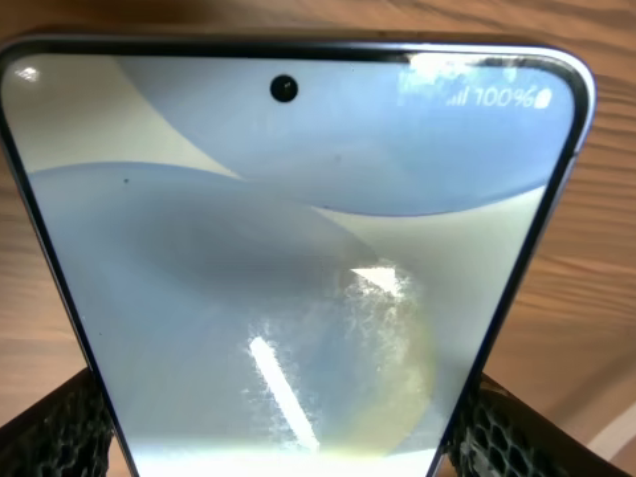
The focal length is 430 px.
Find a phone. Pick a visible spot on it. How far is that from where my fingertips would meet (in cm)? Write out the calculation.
Where the fingertips would meet: pixel (286, 391), depth ≈ 9.5 cm
Phone: pixel (292, 187), depth ≈ 6.1 cm
Ahead = object depth - fingertip depth = 6.1 - 9.5 = -3.4 cm
Right of the fingertips ≈ 0.1 cm
Down from the fingertips ≈ -4.1 cm
Straight-line distance = √(ahead² + right² + down²) = √((-3.4)² + 0.1² + (-4.1)²) = 5.3 cm
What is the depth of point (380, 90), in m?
0.05
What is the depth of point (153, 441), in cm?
9.5
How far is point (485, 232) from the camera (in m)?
0.06
